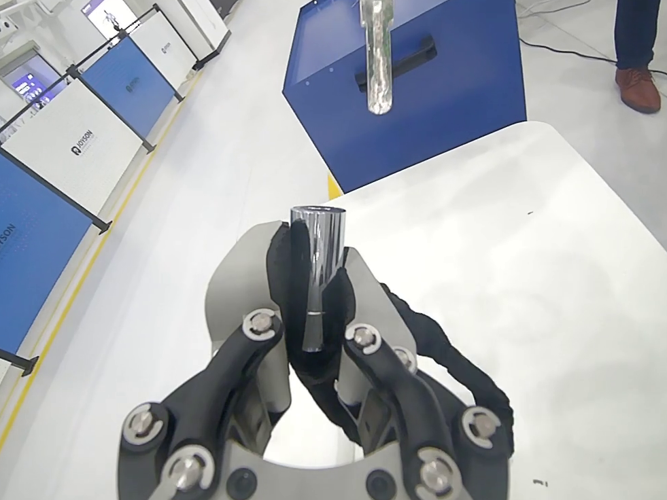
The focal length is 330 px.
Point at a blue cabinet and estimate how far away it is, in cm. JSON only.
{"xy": [415, 96], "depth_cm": 59.7}
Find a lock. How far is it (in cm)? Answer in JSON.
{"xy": [319, 258], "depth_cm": 10.4}
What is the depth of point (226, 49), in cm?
543.1
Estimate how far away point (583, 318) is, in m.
0.346
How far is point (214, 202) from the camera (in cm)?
236.7
